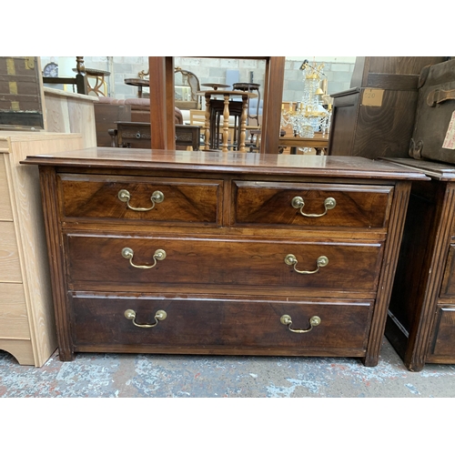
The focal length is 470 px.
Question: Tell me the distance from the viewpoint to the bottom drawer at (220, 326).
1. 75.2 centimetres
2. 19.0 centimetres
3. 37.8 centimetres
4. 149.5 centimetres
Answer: 4. 149.5 centimetres

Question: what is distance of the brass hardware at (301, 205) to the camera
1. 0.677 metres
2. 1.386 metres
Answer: 2. 1.386 metres

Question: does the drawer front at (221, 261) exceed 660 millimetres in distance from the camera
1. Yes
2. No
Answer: 1. Yes

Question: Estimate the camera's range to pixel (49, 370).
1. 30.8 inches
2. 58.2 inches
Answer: 2. 58.2 inches

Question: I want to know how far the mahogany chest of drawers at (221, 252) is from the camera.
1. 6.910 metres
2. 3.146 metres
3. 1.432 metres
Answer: 3. 1.432 metres

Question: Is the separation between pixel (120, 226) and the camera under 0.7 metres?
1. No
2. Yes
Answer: 1. No

